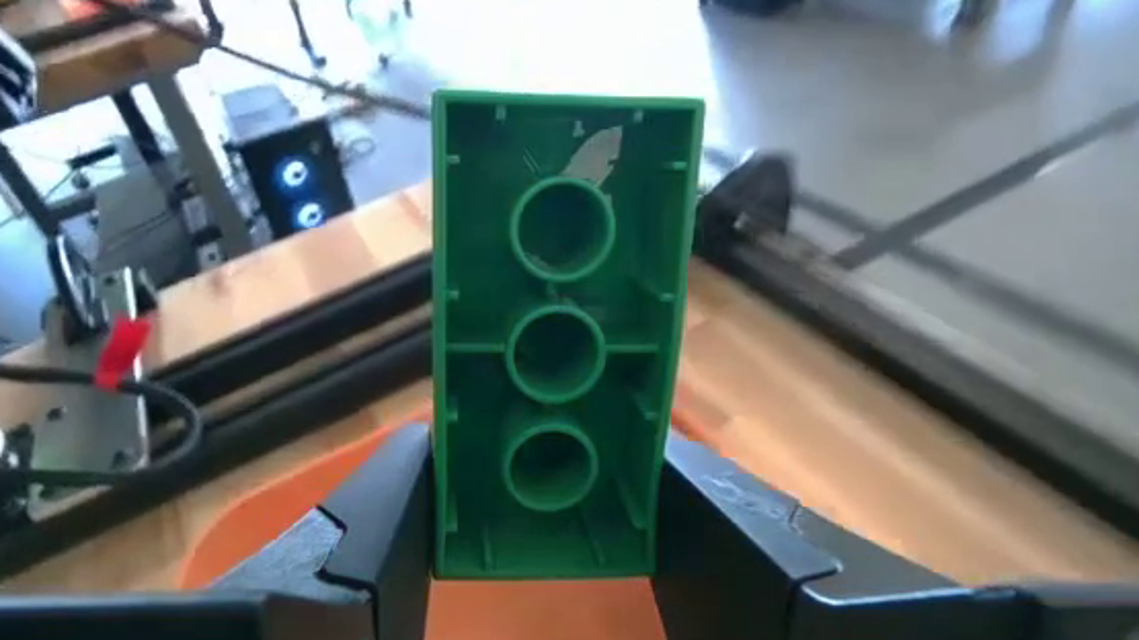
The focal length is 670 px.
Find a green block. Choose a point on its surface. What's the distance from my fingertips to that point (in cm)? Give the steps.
Where the fingertips would meet: at (552, 460), depth ≈ 10.9 cm
Green block: at (565, 169), depth ≈ 9.0 cm
Forward = object depth − fingertip depth = 9.0 − 10.9 = -1.9 cm
Right of the fingertips ≈ 0.0 cm
Down from the fingertips ≈ -4.2 cm
Total distance = √(forward² + right² + down²) = √((-1.9)² + 0.0² + (-4.2)²) = 4.6 cm
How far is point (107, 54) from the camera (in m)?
0.975
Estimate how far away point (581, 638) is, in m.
0.198
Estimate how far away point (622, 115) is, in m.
0.086
